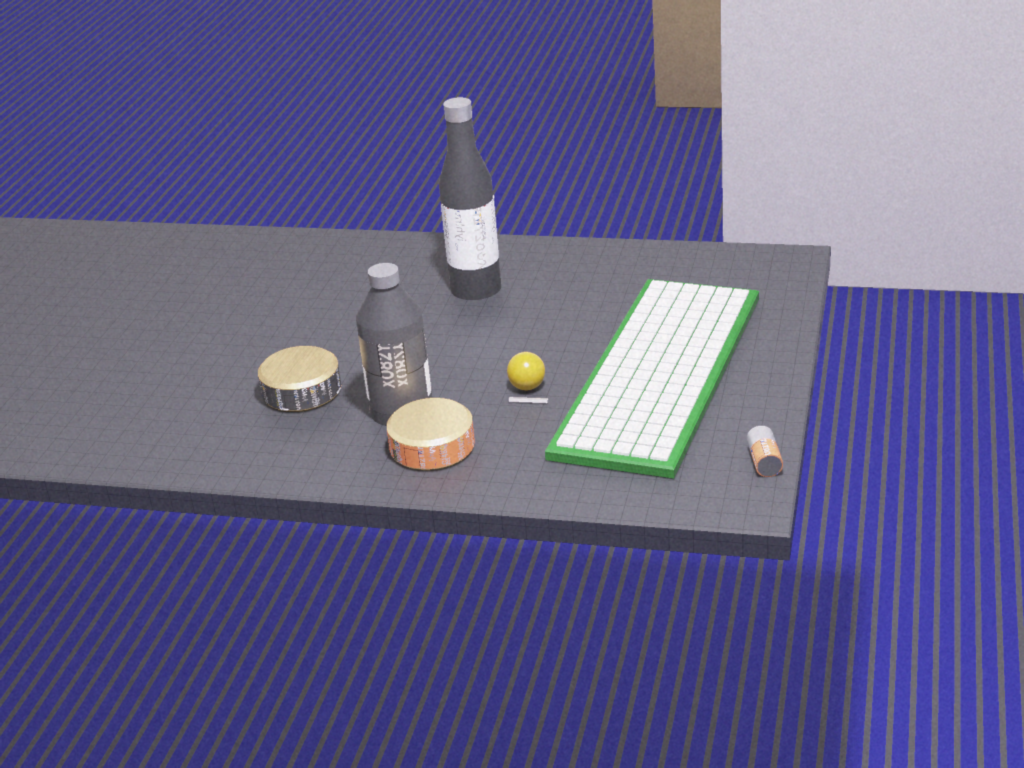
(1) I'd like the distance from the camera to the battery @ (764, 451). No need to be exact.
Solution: 1.5 metres.
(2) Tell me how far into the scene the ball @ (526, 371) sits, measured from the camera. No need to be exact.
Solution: Depth: 1.7 metres.
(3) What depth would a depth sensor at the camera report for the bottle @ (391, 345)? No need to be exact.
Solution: Around 1.6 metres.
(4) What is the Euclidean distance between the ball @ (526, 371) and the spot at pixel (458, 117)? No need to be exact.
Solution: Just about 0.3 metres.
